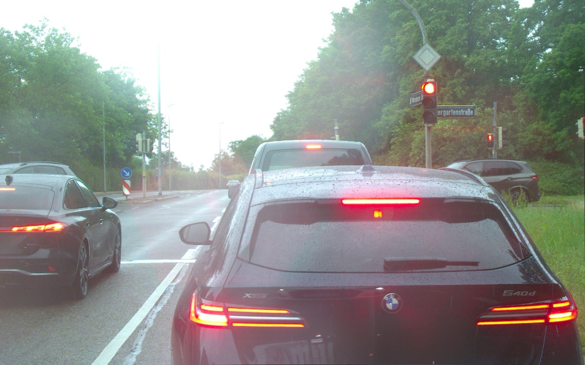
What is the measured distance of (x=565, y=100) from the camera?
50.4 m

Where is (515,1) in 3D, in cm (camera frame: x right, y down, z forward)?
(1297, -1017, 6017)

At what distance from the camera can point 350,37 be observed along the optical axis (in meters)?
67.6

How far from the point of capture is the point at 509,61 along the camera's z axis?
186 ft

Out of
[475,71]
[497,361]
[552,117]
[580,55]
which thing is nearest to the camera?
[497,361]

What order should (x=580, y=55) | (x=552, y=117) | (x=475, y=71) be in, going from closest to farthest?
(x=580, y=55) < (x=552, y=117) < (x=475, y=71)

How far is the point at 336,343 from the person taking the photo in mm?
3995

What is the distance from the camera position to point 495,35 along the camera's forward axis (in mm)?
62086

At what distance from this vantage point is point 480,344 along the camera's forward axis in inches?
162

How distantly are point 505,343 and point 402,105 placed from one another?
56.1 meters

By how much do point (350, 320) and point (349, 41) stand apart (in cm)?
6432

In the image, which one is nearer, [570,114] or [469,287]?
[469,287]

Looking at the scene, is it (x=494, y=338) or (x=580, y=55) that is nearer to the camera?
(x=494, y=338)

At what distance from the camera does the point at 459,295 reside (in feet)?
13.6

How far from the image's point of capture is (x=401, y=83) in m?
63.7

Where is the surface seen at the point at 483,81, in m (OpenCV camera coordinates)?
(10.96, -5.49, 59.41)

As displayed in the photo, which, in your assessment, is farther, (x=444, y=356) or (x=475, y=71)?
(x=475, y=71)

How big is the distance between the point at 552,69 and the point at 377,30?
18.4m

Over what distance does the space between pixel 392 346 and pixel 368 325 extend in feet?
0.42

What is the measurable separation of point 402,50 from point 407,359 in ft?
194

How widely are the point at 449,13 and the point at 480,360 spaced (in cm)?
5757

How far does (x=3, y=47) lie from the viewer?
7266cm

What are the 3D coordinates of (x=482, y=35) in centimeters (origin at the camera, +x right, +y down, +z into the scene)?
(1116, -828, 6075)
